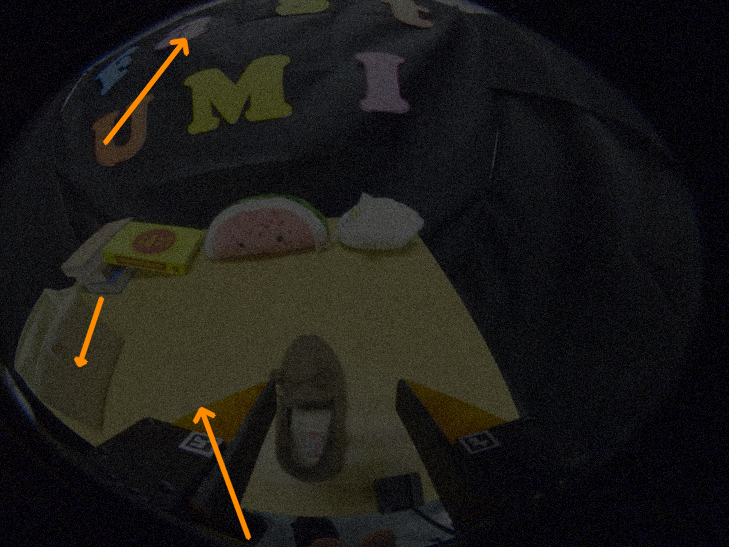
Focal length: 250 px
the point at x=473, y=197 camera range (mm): 862
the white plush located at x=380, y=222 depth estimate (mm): 528
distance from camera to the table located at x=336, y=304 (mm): 442
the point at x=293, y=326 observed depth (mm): 389
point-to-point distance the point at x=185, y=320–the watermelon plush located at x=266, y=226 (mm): 286
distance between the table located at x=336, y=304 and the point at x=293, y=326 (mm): 94
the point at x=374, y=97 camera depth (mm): 576
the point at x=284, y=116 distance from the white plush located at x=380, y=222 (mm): 508
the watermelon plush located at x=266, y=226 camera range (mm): 499
